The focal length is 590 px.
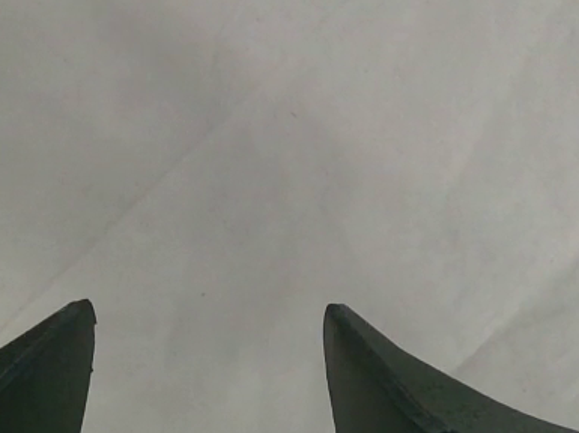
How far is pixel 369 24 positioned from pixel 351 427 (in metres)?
0.18

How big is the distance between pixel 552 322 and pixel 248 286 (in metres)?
0.16

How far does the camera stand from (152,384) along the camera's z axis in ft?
0.85

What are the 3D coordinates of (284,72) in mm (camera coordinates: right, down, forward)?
(-2, -59, 246)

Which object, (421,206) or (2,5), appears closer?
(2,5)

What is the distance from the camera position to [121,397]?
0.26 metres

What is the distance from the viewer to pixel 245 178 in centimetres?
25.1

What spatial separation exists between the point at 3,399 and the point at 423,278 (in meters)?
0.22

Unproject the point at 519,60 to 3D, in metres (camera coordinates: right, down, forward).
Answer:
(0.100, -0.068, 0.271)

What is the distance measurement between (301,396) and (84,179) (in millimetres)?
142

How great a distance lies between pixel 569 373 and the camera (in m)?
0.32

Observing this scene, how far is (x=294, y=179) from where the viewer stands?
256mm

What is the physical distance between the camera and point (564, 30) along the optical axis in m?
0.27

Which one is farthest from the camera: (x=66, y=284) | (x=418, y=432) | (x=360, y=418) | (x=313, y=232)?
(x=313, y=232)

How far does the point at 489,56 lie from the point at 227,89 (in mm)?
116

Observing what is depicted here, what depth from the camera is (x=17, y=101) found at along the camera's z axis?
0.22 meters

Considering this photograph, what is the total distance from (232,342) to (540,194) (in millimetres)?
160

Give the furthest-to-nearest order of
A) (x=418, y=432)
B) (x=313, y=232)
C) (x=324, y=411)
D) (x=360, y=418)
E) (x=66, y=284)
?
(x=324, y=411)
(x=313, y=232)
(x=66, y=284)
(x=360, y=418)
(x=418, y=432)

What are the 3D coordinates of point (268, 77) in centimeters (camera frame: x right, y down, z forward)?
(-0.9, -5.7, 24.5)

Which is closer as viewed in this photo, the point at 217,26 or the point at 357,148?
the point at 217,26

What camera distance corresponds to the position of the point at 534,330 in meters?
0.30

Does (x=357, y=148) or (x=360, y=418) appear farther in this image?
(x=357, y=148)

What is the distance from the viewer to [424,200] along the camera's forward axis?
274mm
